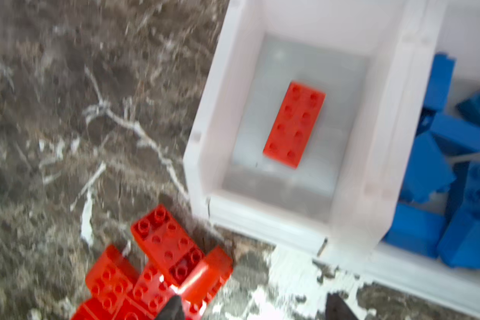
So how long's the long red lego @ [302, 102] in centimetres? Leave out the unit.
6.3

What's the long red lego @ [302, 102]'s width in centimetres? Leave out the unit.
3.1

